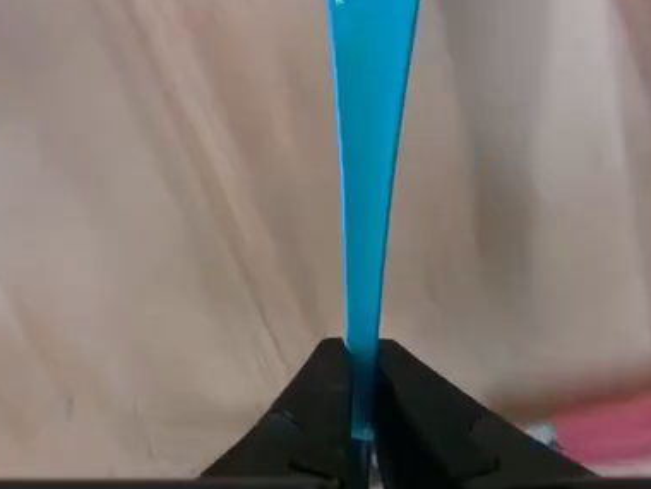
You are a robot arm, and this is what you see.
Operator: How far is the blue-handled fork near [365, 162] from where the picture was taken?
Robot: 8.6 cm
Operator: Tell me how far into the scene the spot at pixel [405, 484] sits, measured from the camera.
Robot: 7.6 cm
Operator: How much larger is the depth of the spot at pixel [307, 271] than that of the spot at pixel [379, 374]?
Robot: 2.7 cm
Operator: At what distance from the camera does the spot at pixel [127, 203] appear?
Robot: 11.5 cm
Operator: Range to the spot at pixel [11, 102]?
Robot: 11.0 cm
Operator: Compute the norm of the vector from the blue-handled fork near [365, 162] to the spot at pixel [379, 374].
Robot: 3.4 cm
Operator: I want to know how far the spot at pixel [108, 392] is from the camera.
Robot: 13.1 cm
